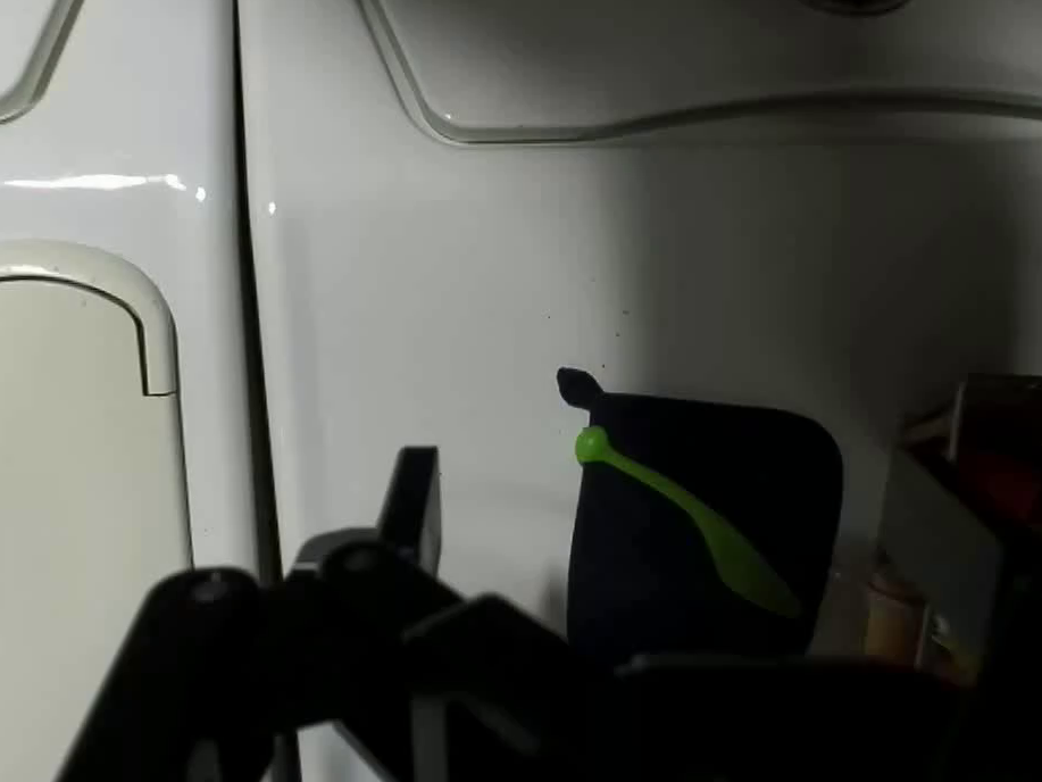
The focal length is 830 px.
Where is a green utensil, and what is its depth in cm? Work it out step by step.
Position in the image: (698, 514)
Edge pixels: (582, 431), (799, 615)
Span in pixels = sqrt((799 - 582)^2 + (615 - 431)^2) = 285 px
Physical span ≈ 15.6 cm
Distance from the camera = focal length * physical span / span in pixels = 830 * 15.6 / 285 = 45.4 cm
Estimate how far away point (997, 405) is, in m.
0.395
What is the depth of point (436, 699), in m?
0.093
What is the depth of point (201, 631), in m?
0.100
